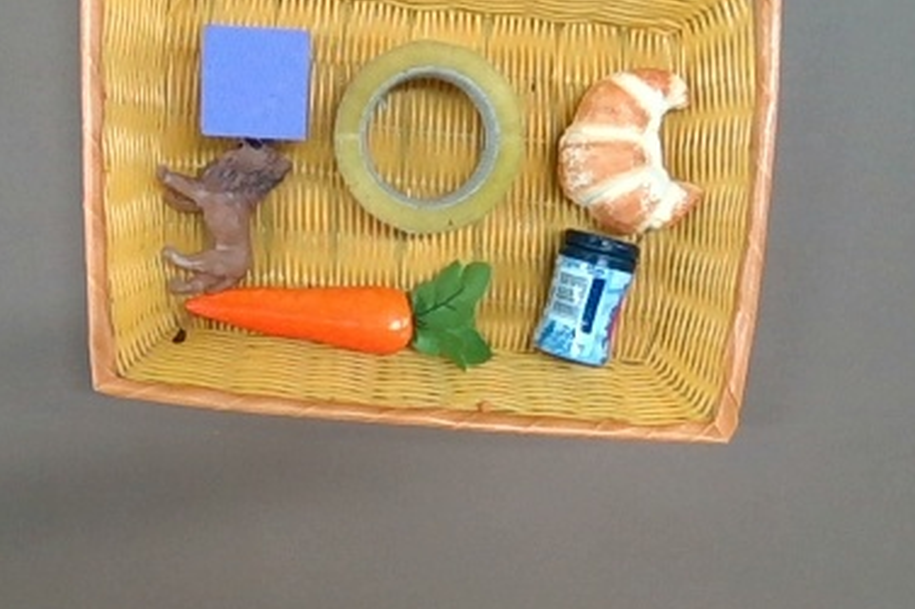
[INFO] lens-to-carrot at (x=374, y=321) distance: 58.2 cm
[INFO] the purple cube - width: 6.0 cm
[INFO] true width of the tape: 11.1 cm
